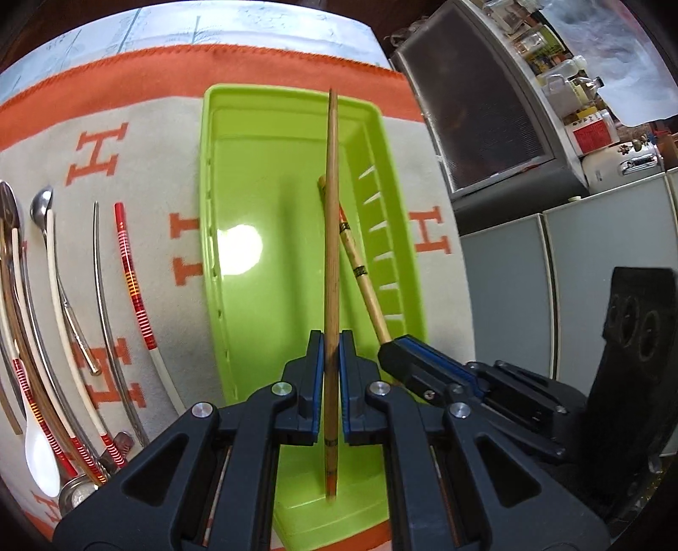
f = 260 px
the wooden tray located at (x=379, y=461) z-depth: Not visible
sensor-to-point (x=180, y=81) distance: 13.8 cm
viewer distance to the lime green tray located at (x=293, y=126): 15.7 cm
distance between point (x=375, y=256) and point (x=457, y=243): 9.7 cm
